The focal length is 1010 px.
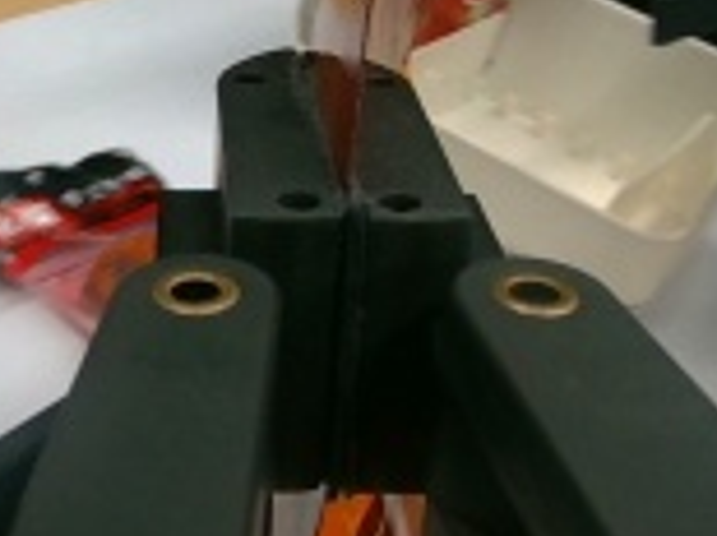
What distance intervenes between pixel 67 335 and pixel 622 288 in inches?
9.90

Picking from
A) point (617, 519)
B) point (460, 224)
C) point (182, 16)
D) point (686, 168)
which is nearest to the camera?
point (617, 519)

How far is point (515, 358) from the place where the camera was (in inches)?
2.85

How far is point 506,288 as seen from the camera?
8.1 cm

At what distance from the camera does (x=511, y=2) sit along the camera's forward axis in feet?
1.934

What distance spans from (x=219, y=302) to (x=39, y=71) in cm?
49.2

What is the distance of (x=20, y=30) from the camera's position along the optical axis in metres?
0.557

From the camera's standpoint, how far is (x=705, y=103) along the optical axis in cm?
55.0

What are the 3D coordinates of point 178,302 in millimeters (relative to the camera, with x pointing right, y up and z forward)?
(-14, -3, 76)

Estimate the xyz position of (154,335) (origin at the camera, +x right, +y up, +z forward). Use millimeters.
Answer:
(-15, -5, 72)

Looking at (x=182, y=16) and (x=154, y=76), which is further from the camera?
(x=182, y=16)

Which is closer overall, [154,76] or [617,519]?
[617,519]

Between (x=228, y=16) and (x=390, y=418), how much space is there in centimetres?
58.5

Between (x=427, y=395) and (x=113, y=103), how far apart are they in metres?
0.463

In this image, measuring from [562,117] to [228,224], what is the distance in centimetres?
53.5

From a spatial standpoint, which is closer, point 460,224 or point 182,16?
point 460,224

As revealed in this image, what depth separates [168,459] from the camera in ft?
0.198

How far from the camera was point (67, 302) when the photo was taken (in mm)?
388

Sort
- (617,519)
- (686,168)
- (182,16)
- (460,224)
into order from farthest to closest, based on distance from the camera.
(182,16), (686,168), (460,224), (617,519)

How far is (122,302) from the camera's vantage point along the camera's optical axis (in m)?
0.075

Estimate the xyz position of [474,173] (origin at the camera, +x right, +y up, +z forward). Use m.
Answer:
(0.054, 0.046, 0.487)

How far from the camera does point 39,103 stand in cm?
50.4
